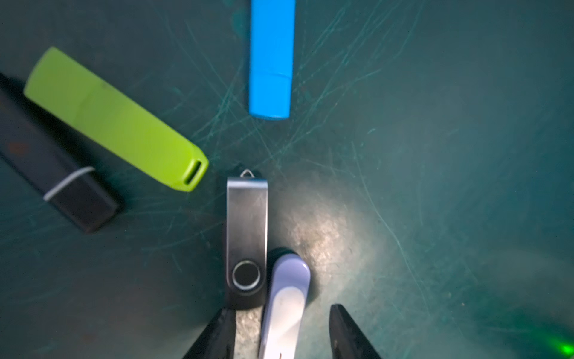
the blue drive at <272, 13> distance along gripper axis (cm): 3.4
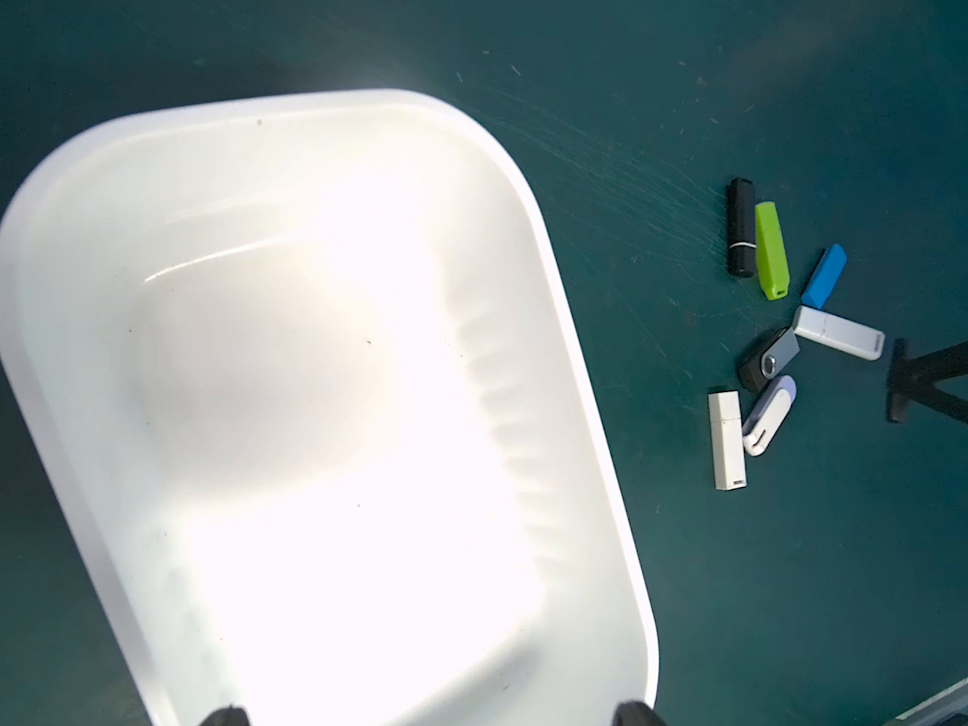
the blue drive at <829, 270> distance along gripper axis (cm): 29.0
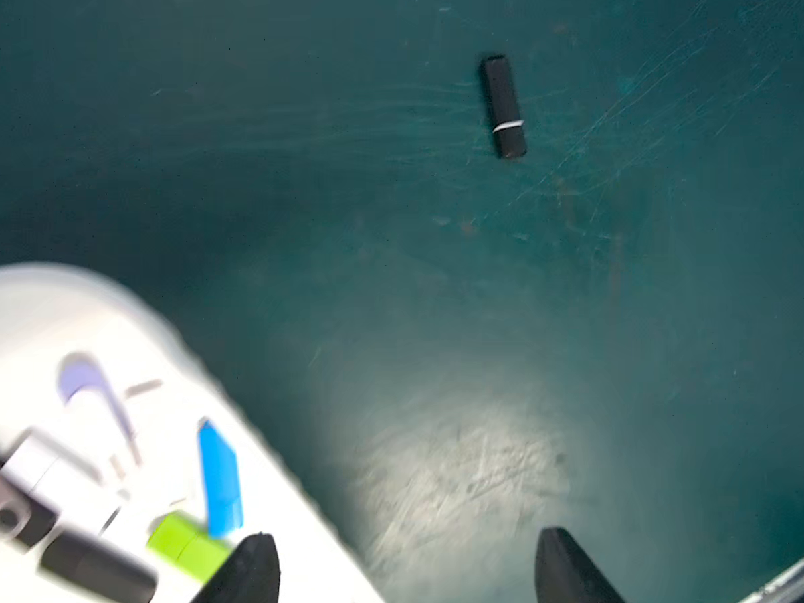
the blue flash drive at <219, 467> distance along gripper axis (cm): 10.0
